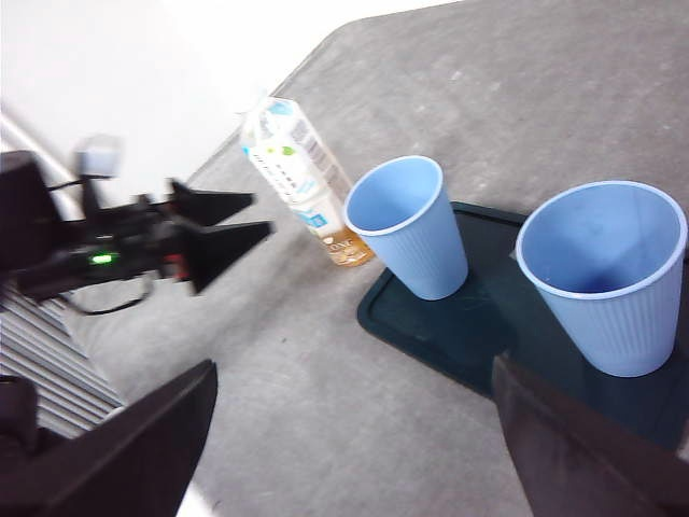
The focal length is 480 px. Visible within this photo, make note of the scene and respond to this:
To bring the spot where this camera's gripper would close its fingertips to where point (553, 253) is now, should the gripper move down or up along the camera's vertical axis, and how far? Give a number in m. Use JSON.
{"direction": "up", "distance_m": 0.032}

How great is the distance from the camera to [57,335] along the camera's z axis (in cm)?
136.9

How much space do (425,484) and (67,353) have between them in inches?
54.37

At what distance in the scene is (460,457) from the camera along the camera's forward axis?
13.10 inches

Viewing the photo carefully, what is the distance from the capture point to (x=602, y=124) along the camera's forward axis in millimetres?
464

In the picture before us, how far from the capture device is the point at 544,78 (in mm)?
554

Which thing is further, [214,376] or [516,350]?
[516,350]

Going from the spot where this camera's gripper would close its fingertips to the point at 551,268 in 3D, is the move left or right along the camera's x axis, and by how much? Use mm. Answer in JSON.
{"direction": "right", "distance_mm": 123}

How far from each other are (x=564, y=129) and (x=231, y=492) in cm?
45.4

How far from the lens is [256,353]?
49.7cm

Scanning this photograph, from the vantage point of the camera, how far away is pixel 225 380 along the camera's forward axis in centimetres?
49.4

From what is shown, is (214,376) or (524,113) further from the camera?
(524,113)

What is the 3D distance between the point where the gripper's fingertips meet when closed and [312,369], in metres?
0.33

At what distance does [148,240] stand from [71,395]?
4.315ft

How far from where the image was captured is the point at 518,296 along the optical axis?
386 mm

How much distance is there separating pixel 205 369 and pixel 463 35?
28.53 inches

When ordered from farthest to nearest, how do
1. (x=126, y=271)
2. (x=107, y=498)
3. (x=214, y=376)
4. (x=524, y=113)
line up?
(x=524, y=113)
(x=126, y=271)
(x=214, y=376)
(x=107, y=498)

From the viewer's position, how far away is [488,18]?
70.9 centimetres

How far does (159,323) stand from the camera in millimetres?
622

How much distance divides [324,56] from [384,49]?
166 mm

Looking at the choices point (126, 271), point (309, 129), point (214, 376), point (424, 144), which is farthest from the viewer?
point (424, 144)

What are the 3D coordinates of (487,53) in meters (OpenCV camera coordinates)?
(0.178, -0.271, 0.649)

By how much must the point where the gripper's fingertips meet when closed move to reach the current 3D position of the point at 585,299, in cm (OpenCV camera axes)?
(11.5, -0.8, 12.1)

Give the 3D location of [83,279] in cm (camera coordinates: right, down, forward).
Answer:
(-20.6, 1.7, 37.3)

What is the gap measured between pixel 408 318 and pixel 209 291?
29.8 cm

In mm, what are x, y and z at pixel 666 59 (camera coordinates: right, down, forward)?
(307, -193, 476)
